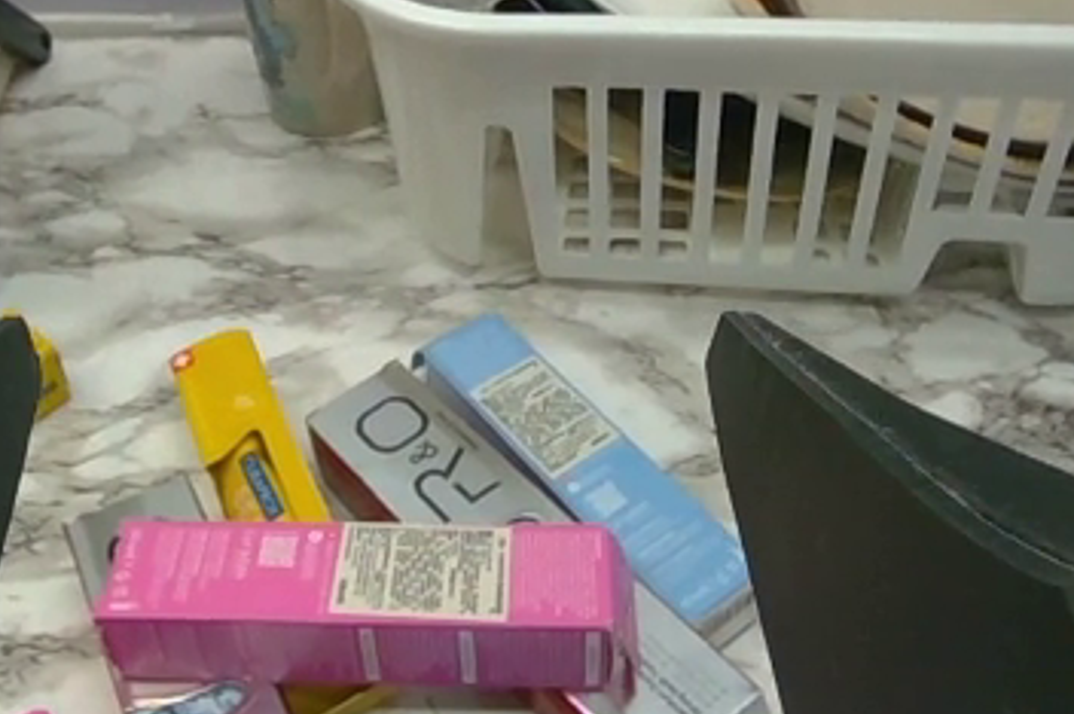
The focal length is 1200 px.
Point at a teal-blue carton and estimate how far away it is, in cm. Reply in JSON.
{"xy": [483, 364], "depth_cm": 49.1}
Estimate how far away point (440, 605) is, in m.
0.361
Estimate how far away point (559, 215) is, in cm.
53.1
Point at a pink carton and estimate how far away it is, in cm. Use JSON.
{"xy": [212, 599], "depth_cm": 36.8}
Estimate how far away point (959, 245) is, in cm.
55.6
